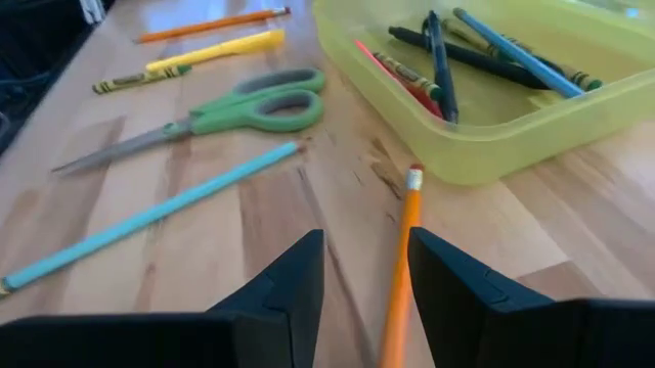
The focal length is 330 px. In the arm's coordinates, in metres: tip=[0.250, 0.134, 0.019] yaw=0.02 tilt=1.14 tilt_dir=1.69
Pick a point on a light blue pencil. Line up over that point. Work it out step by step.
Light blue pencil: pixel (143, 217)
Going straight down, the gripper lands at: (379, 293)
Offset right in the picture ≈ -0.128 m
Offset up in the picture ≈ 0.054 m
Picture right, in the arm's axes = (cos(yaw), sin(yaw)) = (cos(0.02), sin(0.02)) = (1.000, 0.020)
Picture up, in the arm's axes = (-sin(yaw), cos(yaw)) = (-0.020, 1.000)
Move = offset right × picture right + offset up × picture up = -0.128 × (1.000, 0.020) + 0.054 × (-0.020, 1.000) = (-0.129, 0.051) m
Goal = tip + move = (0.250, 0.134) + (-0.129, 0.051) = (0.121, 0.185) m
Length of the move = √((-0.129)² + 0.051²) = 0.139 m
Lined up before the move (within 0.02 m)? 0.139 ≥ 0.02, so no
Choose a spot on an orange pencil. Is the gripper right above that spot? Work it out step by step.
Orange pencil: pixel (400, 275)
Going straight down, the gripper lands at: (379, 293)
Offset right in the picture ≈ 0.009 m
Offset up in the picture ≈ 0.007 m
Picture right, in the arm's axes = (cos(yaw), sin(yaw)) = (cos(0.02), sin(0.02)) = (1.000, 0.020)
Picture up, in the arm's axes = (-sin(yaw), cos(yaw)) = (-0.020, 1.000)
Move = offset right × picture right + offset up × picture up = 0.009 × (1.000, 0.020) + 0.007 × (-0.020, 1.000) = (0.009, 0.007) m
Goal = tip + move = (0.250, 0.134) + (0.009, 0.007) = (0.259, 0.141) m
Length of the move = √(0.009² + 0.007²) = 0.011 m
Lined up (within 0.02 m)? 0.011 < 0.02, so yes
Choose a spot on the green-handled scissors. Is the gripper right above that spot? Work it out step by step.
Green-handled scissors: pixel (213, 116)
Going straight down, the gripper lands at: (379, 293)
Offset right in the picture ≈ -0.107 m
Offset up in the picture ≈ 0.142 m
Picture right, in the arm's axes = (cos(yaw), sin(yaw)) = (cos(0.02), sin(0.02)) = (1.000, 0.020)
Picture up, in the arm's axes = (-sin(yaw), cos(yaw)) = (-0.020, 1.000)
Move = offset right × picture right + offset up × picture up = -0.107 × (1.000, 0.020) + 0.142 × (-0.020, 1.000) = (-0.110, 0.140) m
Goal = tip + move = (0.250, 0.134) + (-0.110, 0.140) = (0.140, 0.274) m
Length of the move = √((-0.110)² + 0.140²) = 0.178 m
Lined up (within 0.02 m)? 0.178 ≥ 0.02, so no
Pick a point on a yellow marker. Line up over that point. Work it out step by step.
Yellow marker: pixel (213, 50)
Going straight down, the gripper lands at: (379, 293)
Offset right in the picture ≈ -0.136 m
Offset up in the picture ≈ 0.255 m
Picture right, in the arm's axes = (cos(yaw), sin(yaw)) = (cos(0.02), sin(0.02)) = (1.000, 0.020)
Picture up, in the arm's axes = (-sin(yaw), cos(yaw)) = (-0.020, 1.000)
Move = offset right × picture right + offset up × picture up = -0.136 × (1.000, 0.020) + 0.255 × (-0.020, 1.000) = (-0.141, 0.252) m
Goal = tip + move = (0.250, 0.134) + (-0.141, 0.252) = (0.109, 0.386) m
Length of the move = √((-0.141)² + 0.252²) = 0.289 m
Lined up before the move (within 0.02 m)? 0.289 ≥ 0.02, so no
